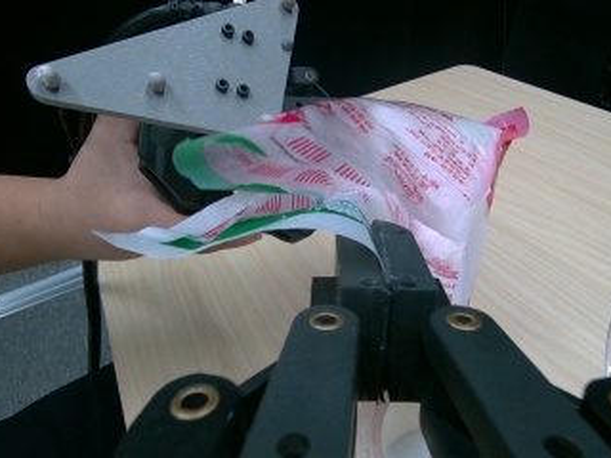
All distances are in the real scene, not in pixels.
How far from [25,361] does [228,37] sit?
1.263 metres

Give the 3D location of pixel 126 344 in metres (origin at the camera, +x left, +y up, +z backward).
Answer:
(0.131, -0.086, -0.316)

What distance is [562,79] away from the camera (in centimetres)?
141.3

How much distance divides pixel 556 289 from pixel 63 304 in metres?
1.318

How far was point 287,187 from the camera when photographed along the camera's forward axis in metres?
0.134

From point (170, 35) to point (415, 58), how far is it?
1.500 metres

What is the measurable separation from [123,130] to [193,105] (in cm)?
8.3

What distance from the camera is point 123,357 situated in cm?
30.7

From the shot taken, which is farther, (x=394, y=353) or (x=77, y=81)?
(x=77, y=81)

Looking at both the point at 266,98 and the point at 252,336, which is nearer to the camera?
the point at 266,98

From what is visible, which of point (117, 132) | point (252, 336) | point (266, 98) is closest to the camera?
point (266, 98)

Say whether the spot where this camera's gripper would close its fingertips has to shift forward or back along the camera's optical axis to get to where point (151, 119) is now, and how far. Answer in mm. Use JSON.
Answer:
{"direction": "forward", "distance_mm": 21}

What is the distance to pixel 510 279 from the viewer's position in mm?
310

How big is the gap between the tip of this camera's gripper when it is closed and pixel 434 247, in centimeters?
4.8

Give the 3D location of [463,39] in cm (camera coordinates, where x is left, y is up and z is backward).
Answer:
(-56.8, 68.4, -145.1)

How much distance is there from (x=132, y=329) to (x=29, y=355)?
3.363 feet

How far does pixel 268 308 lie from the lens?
1.062 feet

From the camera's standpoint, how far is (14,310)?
125.6 centimetres

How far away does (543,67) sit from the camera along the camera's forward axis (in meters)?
1.422

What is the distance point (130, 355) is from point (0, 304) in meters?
1.245

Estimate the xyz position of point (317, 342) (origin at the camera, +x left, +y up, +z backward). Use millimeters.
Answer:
(-2, -18, -66)

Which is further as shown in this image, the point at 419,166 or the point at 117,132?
the point at 117,132

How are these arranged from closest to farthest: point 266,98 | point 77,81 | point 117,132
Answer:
point 77,81 → point 266,98 → point 117,132

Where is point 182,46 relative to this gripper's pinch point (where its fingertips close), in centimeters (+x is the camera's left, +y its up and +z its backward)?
(5.6, 6.5, -2.3)

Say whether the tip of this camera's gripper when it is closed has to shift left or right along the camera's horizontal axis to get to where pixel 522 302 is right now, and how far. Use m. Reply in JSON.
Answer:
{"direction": "right", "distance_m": 0.142}

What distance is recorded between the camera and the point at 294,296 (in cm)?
32.8

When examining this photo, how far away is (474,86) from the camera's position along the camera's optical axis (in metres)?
0.587
